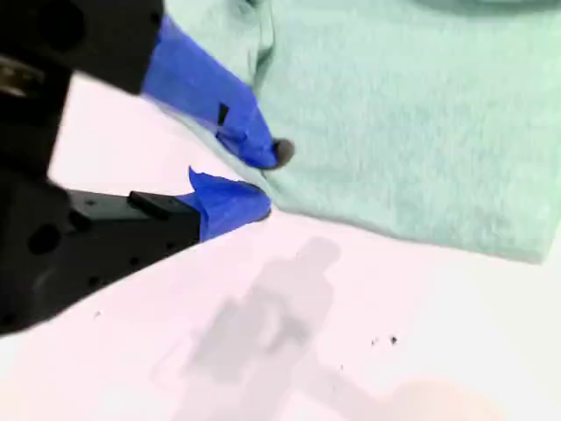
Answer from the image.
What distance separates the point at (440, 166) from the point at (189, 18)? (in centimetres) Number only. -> 22.1
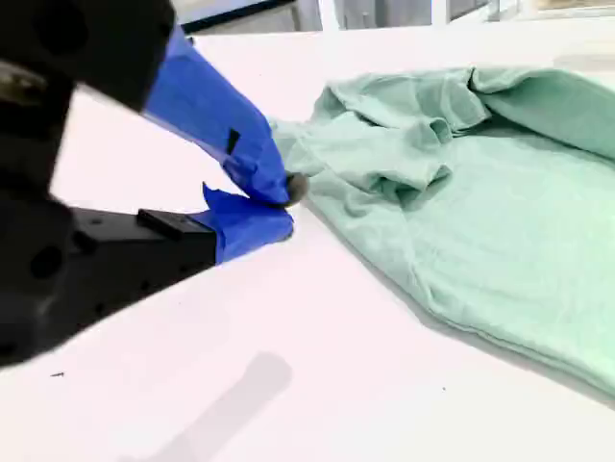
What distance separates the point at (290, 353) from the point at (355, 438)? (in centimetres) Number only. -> 4.1
